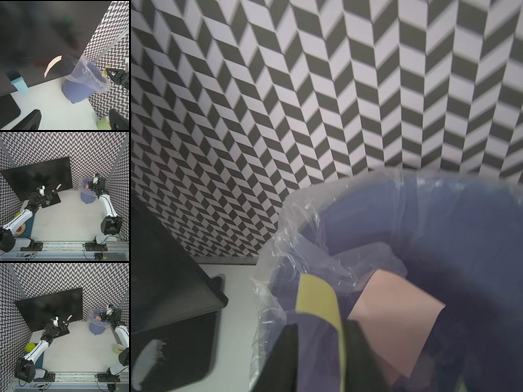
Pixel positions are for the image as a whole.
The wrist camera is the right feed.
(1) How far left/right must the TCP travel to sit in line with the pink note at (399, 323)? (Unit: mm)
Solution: Right 95 millimetres.
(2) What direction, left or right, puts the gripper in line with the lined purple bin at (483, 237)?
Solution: Right.
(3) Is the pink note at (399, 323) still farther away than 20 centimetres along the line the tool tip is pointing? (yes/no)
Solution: No.
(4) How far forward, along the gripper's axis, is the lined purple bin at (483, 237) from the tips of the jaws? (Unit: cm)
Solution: Approximately 12.2 centimetres.
